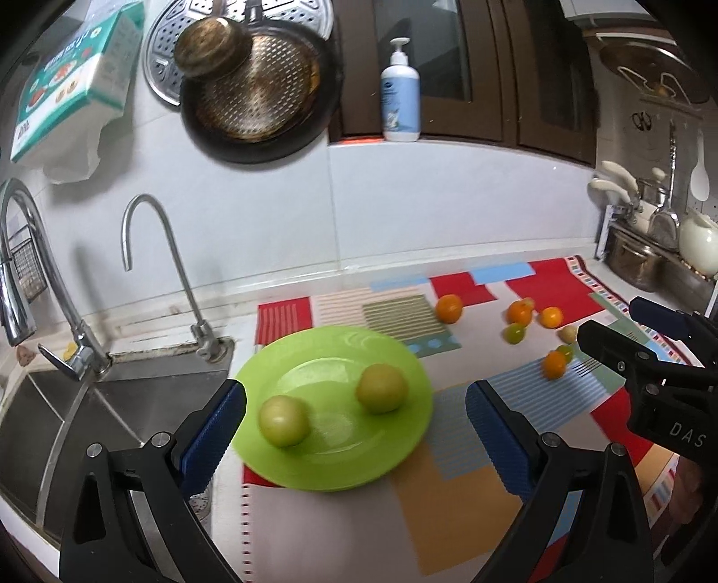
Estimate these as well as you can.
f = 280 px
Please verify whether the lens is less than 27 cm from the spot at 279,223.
No.

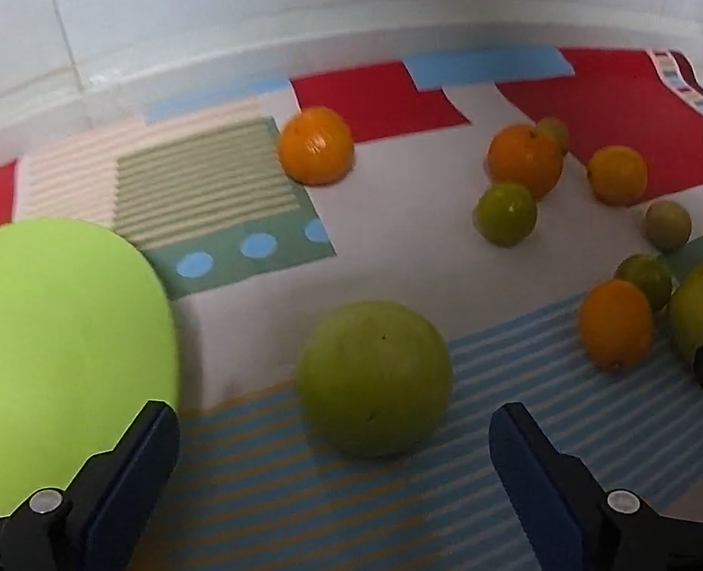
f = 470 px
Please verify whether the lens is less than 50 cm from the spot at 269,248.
Yes.

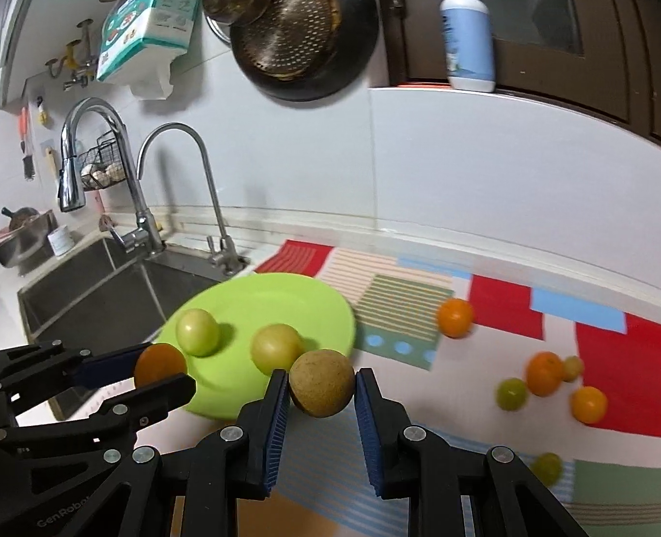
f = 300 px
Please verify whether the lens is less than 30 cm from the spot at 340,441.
Yes.

